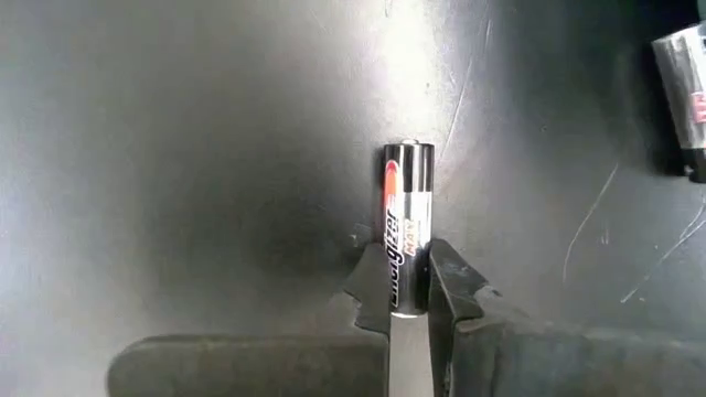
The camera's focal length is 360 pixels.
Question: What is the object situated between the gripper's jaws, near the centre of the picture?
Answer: An Energizer Max battery

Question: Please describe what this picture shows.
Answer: The picture shows a gripper with its jaws around an Energizer Max battery on a dark, scratched surface, with another cylindrical object partly visible at the upper right edge.

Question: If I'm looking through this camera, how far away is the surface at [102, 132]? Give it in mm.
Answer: 105 mm

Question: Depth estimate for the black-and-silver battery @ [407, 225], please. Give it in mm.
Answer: 100 mm

